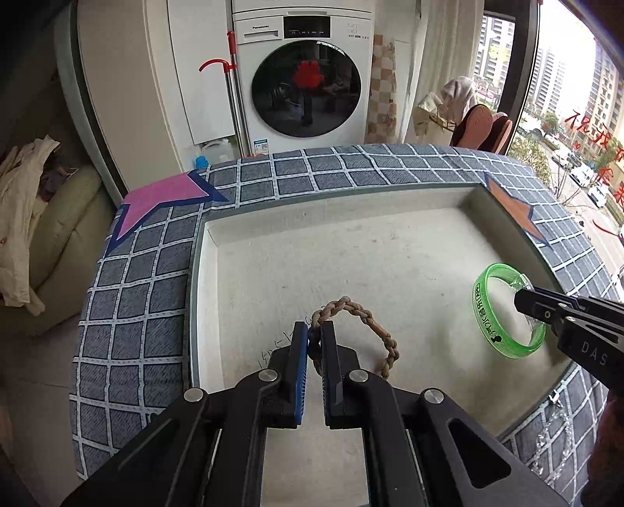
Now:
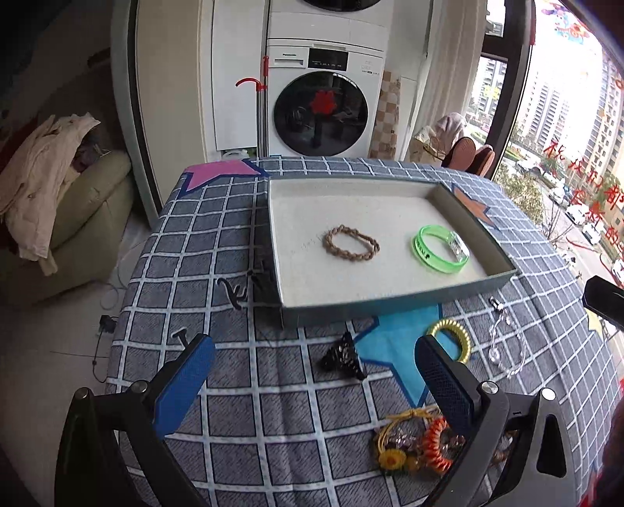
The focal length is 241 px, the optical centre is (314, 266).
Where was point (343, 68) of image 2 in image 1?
[327, 35]
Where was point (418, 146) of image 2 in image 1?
[423, 116]
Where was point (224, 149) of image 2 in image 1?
[202, 141]
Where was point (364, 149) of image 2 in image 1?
[361, 124]
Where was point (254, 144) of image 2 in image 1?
[233, 132]
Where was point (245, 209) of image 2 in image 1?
[180, 273]
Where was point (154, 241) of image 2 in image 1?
[81, 335]
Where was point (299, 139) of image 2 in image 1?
[286, 118]
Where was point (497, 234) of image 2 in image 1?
[549, 254]
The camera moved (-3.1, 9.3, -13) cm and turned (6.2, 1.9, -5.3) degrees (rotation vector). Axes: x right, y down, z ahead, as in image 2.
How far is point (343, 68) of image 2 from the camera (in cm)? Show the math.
Match in image 1: (327, 35)
Lens distortion: too large to triangulate
Estimated depth: about 87.6 cm
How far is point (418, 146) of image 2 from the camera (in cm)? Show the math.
Match in image 1: (423, 116)
Lens distortion: too large to triangulate
Estimated depth: about 93.4 cm
